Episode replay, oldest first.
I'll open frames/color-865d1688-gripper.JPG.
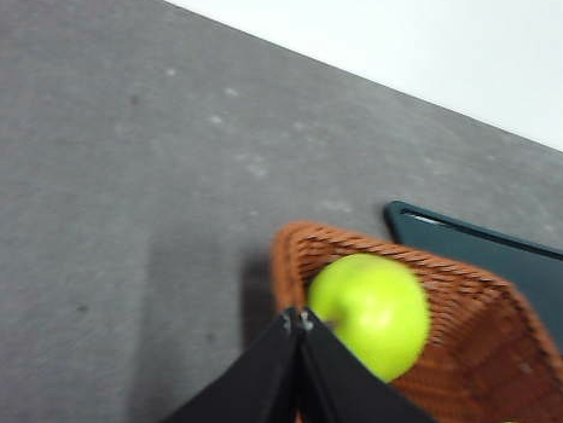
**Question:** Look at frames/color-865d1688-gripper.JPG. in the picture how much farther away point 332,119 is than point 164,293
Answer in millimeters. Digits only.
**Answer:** 311

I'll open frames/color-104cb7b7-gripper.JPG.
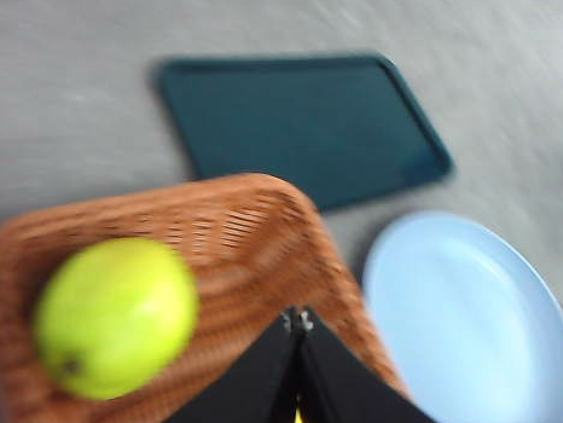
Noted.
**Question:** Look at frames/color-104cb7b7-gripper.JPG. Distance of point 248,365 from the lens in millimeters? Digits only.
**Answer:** 99

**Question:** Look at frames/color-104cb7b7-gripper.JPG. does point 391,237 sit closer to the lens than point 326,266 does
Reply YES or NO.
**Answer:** NO

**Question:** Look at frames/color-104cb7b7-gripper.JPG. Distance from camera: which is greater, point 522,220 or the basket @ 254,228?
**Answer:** point 522,220

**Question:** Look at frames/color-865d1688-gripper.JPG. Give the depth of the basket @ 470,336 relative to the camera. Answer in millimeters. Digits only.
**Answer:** 385

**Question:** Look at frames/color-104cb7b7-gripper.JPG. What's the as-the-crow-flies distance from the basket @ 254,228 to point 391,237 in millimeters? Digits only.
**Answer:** 138

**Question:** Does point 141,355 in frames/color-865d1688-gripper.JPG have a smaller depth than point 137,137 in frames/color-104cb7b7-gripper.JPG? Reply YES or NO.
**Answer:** YES

